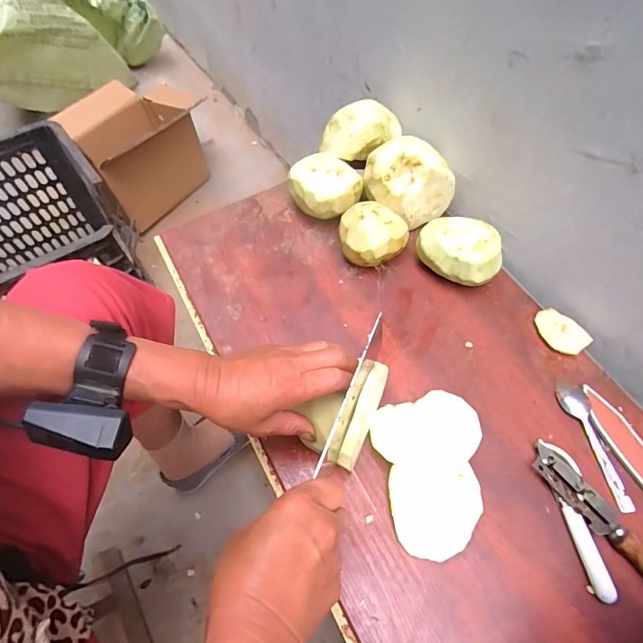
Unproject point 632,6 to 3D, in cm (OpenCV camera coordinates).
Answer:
(24.8, -25.1, 31.9)

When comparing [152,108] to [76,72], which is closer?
[152,108]

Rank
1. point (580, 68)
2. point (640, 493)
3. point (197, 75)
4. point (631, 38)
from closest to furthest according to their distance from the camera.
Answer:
point (631, 38) < point (580, 68) < point (640, 493) < point (197, 75)

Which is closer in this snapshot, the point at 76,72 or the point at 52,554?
the point at 52,554

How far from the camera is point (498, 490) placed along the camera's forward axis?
0.416 m

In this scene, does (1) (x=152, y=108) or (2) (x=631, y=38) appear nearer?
(2) (x=631, y=38)

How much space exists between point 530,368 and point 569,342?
59mm

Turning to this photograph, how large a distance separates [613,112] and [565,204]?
10.6cm

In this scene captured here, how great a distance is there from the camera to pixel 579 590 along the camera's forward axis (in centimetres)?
37.9

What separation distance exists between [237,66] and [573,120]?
933 mm

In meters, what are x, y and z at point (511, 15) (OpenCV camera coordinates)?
(0.192, -0.310, 0.404)

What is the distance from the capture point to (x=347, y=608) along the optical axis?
374mm

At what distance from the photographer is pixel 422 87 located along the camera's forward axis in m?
0.538

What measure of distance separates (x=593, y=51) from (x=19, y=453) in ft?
2.005

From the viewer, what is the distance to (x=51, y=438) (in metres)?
0.291

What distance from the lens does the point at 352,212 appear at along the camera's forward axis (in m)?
0.523

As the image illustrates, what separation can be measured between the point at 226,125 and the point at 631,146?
106.6 cm

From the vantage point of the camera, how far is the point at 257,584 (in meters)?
0.226

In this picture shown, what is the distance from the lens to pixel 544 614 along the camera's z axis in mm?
372

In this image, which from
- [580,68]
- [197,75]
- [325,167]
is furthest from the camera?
[197,75]

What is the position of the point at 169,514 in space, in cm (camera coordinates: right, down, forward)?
(-25.5, 32.3, 66.9)

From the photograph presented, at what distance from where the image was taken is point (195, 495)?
2.234 ft

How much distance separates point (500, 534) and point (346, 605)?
16.5 cm
